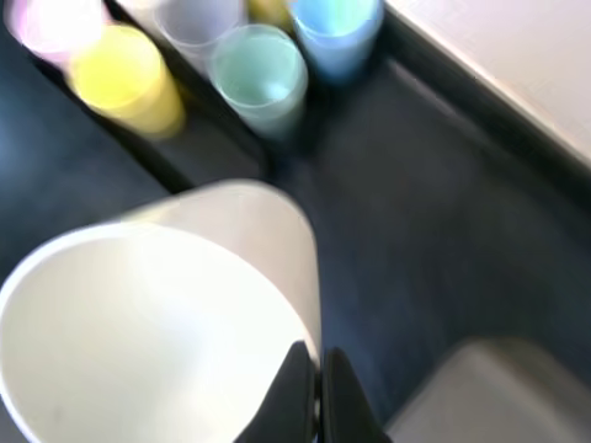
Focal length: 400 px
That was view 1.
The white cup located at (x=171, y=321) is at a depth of 133 mm.
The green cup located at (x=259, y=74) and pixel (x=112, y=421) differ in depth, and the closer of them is pixel (x=112, y=421).
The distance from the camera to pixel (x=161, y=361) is 124 mm.
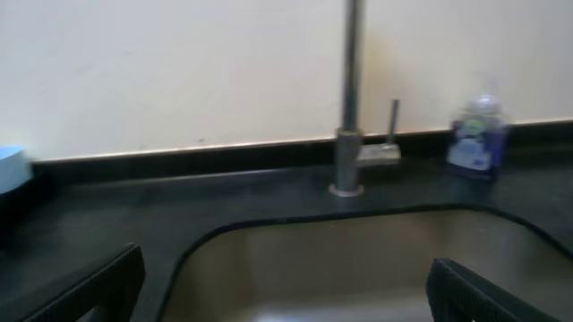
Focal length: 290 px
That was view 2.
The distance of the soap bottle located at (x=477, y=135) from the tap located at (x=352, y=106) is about 223 mm.
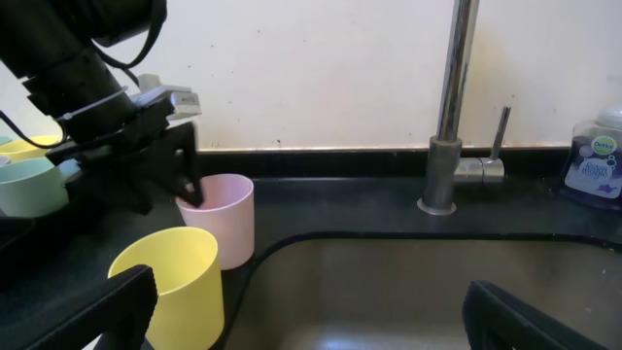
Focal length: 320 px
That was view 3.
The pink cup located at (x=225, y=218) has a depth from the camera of 306 mm.
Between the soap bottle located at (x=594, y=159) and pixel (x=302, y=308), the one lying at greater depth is the soap bottle located at (x=594, y=159).
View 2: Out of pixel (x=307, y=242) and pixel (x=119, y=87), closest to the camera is pixel (x=307, y=242).
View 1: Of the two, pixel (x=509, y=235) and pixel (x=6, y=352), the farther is pixel (x=509, y=235).
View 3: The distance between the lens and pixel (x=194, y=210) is 304 mm.
